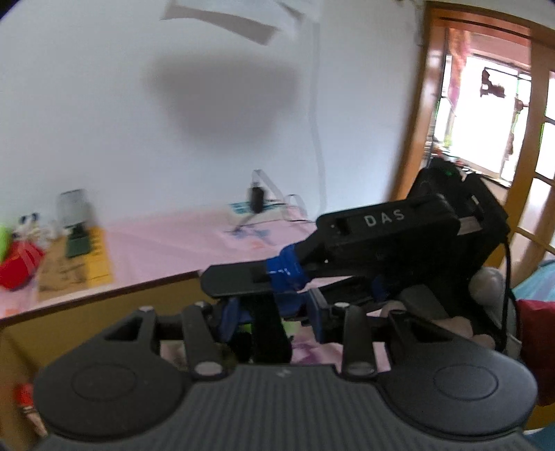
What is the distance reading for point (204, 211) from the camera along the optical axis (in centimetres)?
75.4

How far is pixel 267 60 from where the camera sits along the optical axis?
0.662 meters

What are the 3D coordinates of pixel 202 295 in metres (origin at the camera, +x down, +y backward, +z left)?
(0.092, -0.348, 0.119)

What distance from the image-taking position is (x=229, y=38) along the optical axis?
55.5 cm

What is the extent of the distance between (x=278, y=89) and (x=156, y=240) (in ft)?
1.912

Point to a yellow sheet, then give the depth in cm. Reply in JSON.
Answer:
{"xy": [77, 264], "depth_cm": 41.1}

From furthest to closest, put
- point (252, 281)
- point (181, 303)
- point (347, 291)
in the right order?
point (181, 303), point (347, 291), point (252, 281)

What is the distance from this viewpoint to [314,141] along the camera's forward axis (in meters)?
0.941

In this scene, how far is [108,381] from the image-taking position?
44 millimetres

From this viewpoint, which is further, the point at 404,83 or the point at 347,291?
the point at 404,83

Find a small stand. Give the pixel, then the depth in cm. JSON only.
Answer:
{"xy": [75, 222], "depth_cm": 44.4}

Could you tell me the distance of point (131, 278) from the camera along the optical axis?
433mm

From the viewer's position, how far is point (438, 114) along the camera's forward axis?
1.501 m

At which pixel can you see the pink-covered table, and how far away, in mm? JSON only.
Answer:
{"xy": [166, 243], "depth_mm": 569}

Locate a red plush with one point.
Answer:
(17,267)

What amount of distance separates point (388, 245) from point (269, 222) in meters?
0.644

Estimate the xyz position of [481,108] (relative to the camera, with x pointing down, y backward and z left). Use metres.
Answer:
(-1.152, -1.691, -1.845)

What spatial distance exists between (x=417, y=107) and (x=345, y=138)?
697mm

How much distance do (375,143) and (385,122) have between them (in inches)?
5.38

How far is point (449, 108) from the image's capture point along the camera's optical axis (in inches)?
70.79
